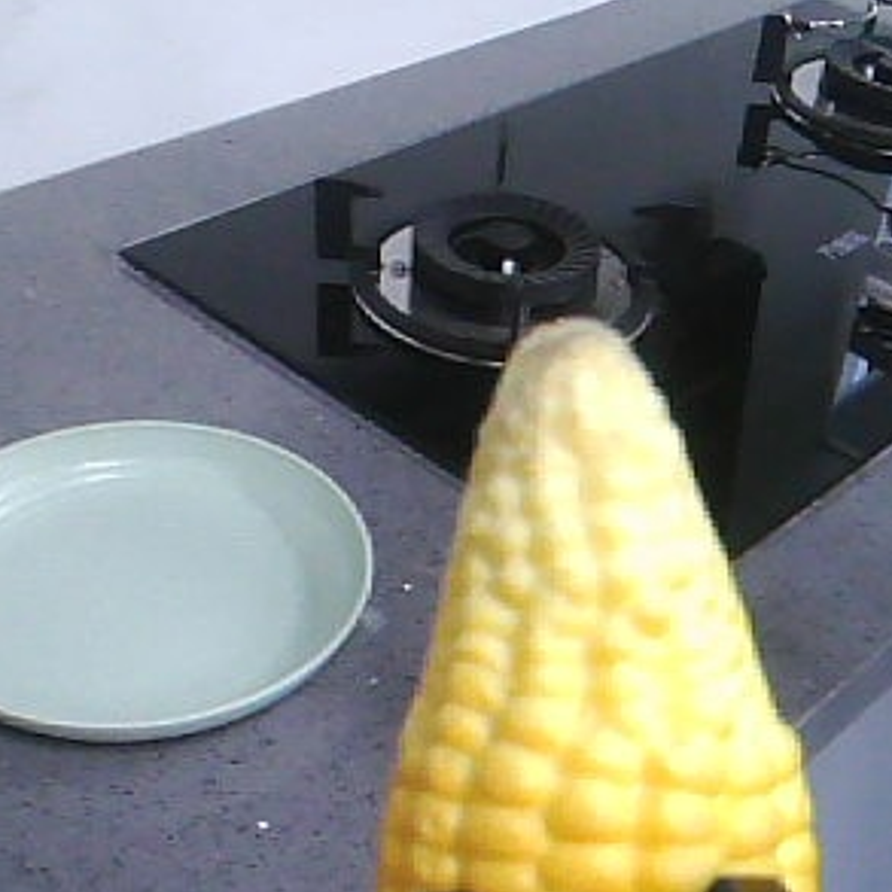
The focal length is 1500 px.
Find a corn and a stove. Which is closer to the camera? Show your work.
Corn: pixel (598, 750), depth ≈ 11.2 cm
Stove: pixel (765, 199), depth ≈ 95.8 cm
Comparison: 11.2 < 95.8
Closer: corn
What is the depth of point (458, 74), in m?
1.07
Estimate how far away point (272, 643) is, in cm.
62.4
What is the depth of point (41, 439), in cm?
67.3
